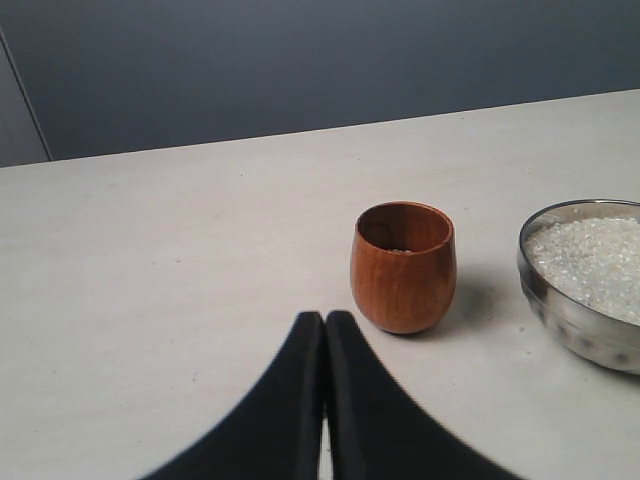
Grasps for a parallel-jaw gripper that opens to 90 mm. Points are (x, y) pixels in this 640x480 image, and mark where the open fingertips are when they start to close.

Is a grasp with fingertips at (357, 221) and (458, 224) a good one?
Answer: No

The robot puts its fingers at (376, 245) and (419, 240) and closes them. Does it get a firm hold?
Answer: No

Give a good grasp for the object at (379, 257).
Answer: [[339, 258], [467, 265]]

